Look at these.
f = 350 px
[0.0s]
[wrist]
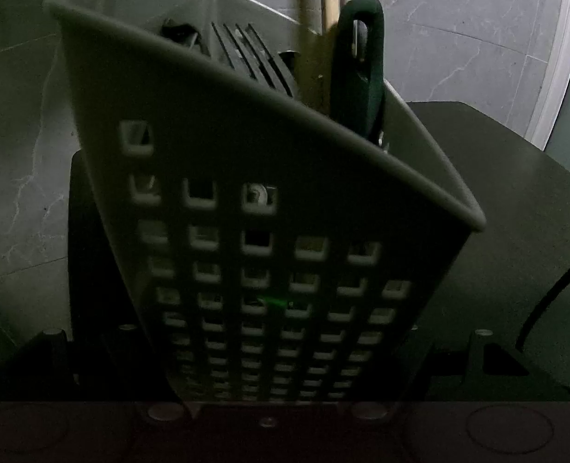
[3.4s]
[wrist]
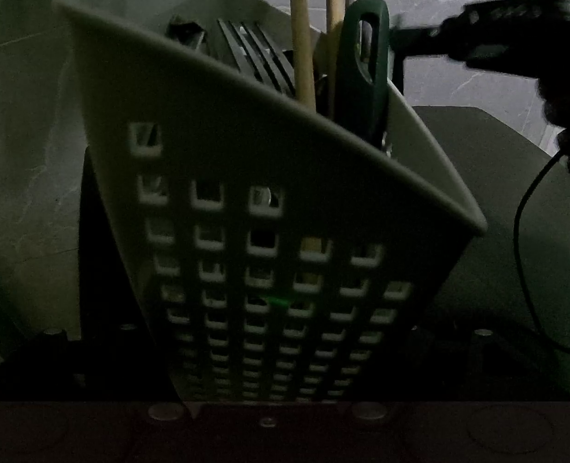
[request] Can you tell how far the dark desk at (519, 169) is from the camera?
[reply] 41.0 cm.
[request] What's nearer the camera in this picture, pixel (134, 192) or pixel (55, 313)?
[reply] Pixel (134, 192).
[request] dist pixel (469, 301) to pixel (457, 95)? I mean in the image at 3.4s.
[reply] 48.4 cm.
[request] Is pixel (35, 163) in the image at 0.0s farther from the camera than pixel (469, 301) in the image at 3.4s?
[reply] Yep.
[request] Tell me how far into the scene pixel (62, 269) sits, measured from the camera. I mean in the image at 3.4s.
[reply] 44.8 cm.
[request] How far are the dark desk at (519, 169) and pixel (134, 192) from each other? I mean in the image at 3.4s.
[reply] 51.1 cm.
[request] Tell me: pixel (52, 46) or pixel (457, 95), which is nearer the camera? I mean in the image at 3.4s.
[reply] Pixel (52, 46).
